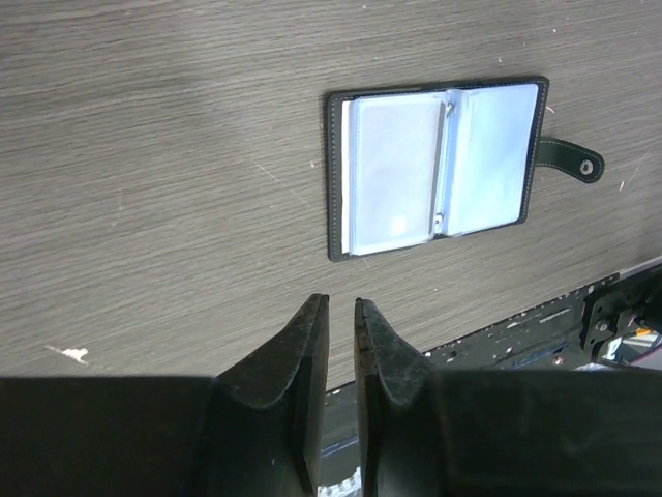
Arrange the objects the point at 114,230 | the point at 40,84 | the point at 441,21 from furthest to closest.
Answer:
the point at 441,21, the point at 114,230, the point at 40,84

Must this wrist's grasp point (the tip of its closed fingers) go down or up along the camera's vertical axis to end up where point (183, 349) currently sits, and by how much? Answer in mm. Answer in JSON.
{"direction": "down", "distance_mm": 42}

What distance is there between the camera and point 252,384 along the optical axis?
0.249 ft

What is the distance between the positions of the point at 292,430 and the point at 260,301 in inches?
8.60

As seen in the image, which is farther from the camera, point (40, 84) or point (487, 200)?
point (487, 200)

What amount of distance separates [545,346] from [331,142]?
31.1 cm

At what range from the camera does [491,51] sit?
26.9cm

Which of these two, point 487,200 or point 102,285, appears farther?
point 487,200

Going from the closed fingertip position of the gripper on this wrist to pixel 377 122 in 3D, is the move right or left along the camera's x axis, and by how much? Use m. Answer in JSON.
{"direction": "right", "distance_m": 0.023}

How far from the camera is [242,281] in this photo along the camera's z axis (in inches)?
10.57

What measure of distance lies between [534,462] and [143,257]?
23.9 centimetres

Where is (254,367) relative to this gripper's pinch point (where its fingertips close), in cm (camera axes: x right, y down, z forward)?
(-1.7, 0.4, -6.2)

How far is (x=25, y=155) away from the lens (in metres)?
0.200

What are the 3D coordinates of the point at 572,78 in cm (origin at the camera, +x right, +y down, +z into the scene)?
(16.7, -11.8, 30.2)

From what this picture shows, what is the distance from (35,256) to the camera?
0.219 metres

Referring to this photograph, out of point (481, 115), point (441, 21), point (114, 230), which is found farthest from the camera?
point (481, 115)

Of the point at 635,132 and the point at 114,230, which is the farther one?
the point at 635,132

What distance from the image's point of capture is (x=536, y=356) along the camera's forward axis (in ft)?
1.383

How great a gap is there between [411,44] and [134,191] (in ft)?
0.548

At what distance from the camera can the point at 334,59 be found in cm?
23.5

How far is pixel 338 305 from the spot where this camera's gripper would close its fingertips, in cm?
15.8

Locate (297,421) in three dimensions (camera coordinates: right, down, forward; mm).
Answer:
(-5, 28, 71)

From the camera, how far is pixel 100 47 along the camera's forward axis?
0.638 ft

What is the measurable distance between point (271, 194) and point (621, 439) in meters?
0.233

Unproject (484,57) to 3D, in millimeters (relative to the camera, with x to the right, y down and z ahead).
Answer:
(94, -116, 268)

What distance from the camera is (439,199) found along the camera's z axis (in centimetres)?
28.7

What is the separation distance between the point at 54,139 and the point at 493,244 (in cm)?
28.8
